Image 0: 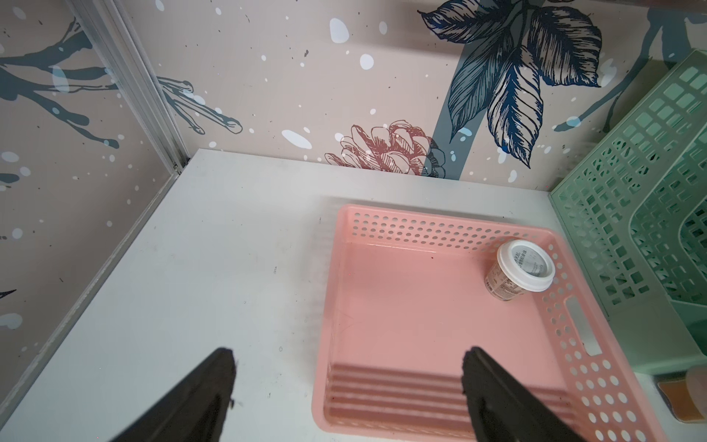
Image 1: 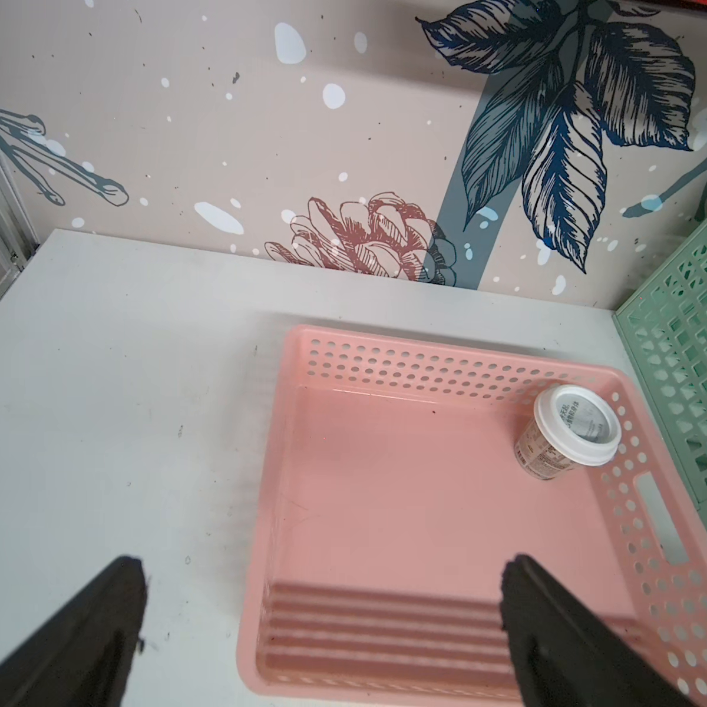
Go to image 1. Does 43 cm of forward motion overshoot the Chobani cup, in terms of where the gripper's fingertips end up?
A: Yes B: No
A
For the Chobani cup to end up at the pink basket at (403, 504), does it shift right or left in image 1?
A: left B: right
A
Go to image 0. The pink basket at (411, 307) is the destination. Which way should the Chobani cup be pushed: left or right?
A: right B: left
B
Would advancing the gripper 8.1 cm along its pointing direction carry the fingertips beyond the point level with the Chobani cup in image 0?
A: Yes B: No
B
